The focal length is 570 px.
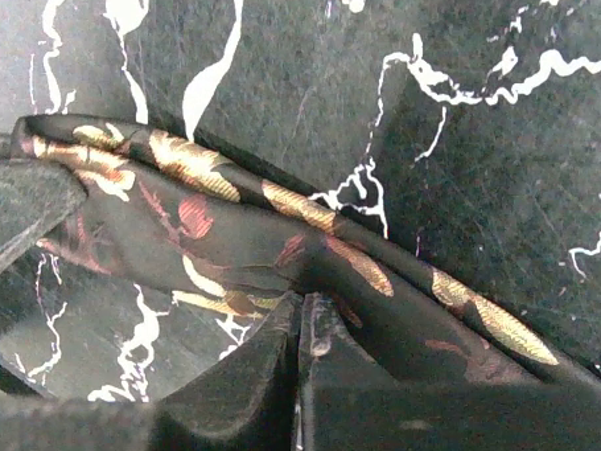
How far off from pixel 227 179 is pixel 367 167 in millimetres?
35

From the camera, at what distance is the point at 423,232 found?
0.131 metres

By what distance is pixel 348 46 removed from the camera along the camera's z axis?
0.392 feet

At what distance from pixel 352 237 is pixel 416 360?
3.5 centimetres

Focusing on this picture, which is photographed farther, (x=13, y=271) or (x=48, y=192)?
(x=13, y=271)

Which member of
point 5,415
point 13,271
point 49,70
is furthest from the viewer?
point 13,271

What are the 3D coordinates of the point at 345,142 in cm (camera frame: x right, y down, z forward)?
(1.0, -1.9, 13.0)

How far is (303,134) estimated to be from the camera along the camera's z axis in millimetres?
134

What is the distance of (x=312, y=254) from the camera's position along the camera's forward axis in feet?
0.453

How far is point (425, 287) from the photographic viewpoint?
132 millimetres

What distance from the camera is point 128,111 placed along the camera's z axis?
0.156 meters

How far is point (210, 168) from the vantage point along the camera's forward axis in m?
0.142

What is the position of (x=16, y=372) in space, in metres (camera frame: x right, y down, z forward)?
(-0.127, 0.066, 0.261)

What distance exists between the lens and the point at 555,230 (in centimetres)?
11.6

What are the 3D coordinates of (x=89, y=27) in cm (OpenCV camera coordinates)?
(-5.4, -5.0, 14.9)

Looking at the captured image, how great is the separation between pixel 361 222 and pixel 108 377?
13.9cm

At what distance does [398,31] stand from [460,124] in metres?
0.022

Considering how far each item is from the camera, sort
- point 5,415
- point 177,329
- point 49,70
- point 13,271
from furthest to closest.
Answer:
point 13,271, point 177,329, point 49,70, point 5,415

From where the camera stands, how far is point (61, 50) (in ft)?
0.517

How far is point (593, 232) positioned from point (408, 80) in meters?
0.049

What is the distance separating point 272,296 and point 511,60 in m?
0.079

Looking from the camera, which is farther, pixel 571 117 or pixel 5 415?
pixel 571 117

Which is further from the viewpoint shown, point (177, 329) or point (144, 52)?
point (177, 329)
